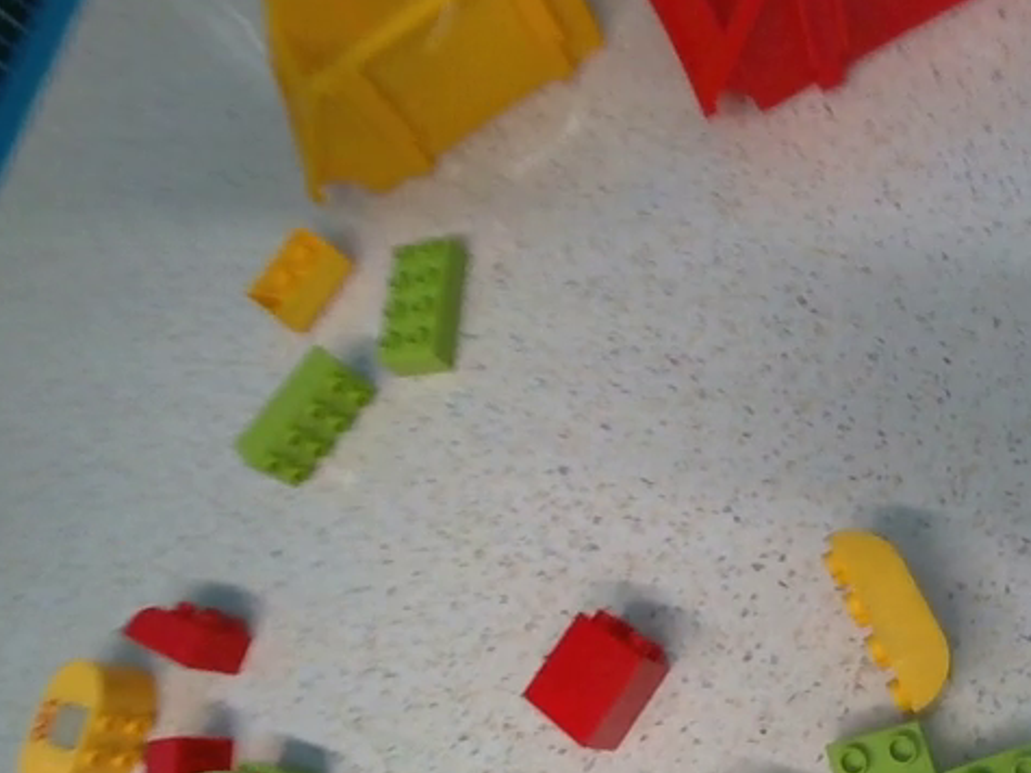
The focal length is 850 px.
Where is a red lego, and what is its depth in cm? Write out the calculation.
Pixel: (602, 672)
Opposite edges: (564, 728), (632, 630)
Span in the image = √((632 − 564)² + (728 − 630)²) = 119 px
Physical span ≈ 4.2 cm
Depth = focal length × physical span ÷ span in the image = 850 × 4.2 ÷ 119 = 30.0 cm
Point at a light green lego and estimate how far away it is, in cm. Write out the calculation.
Pixel: (322, 396)
Opposite edges: (263, 470), (346, 367)
Span in the image = √((346 − 263)² + (470 − 367)²) = 132 px
Physical span ≈ 6.1 cm
Depth = focal length × physical span ÷ span in the image = 850 × 6.1 ÷ 132 = 39.3 cm
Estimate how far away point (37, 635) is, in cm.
45.8
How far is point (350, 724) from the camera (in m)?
0.371
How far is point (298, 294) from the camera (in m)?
0.437
